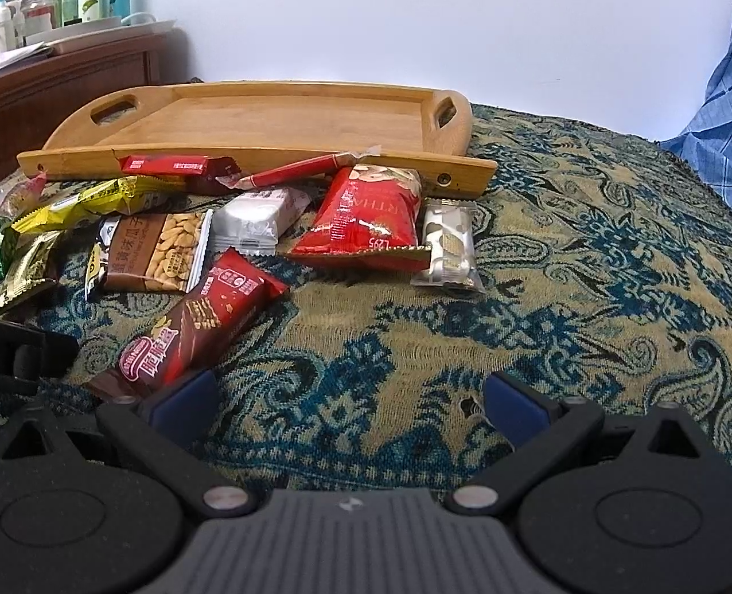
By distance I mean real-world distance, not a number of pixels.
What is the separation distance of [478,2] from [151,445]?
0.713 m

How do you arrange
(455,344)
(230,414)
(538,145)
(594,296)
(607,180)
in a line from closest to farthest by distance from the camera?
(230,414), (455,344), (594,296), (607,180), (538,145)

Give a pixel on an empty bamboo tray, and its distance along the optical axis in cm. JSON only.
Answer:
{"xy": [266, 116], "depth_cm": 37.3}

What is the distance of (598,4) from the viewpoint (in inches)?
19.46

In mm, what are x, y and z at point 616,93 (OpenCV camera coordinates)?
(431, -337, 575)

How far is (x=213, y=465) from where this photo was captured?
12.4cm

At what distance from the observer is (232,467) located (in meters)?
0.124

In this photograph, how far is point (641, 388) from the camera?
152 millimetres

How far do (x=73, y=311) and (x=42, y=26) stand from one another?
0.778 metres

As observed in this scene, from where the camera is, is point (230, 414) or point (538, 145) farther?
point (538, 145)

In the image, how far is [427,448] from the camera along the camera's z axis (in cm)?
13.5

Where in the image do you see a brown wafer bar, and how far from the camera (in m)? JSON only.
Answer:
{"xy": [197, 325], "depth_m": 0.152}

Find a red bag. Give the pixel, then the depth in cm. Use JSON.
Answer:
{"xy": [369, 217], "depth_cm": 18.1}

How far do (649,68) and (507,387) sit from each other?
2.419 ft

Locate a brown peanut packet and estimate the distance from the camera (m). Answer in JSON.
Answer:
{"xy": [157, 251], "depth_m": 0.185}

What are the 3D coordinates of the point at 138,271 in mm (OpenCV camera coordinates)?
(-103, -11, 175)

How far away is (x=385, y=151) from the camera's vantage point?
9.66 inches

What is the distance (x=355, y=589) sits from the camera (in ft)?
0.136

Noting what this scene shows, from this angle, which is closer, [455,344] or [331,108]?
[455,344]

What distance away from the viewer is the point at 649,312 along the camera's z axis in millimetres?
184

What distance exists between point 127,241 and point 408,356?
0.142 m
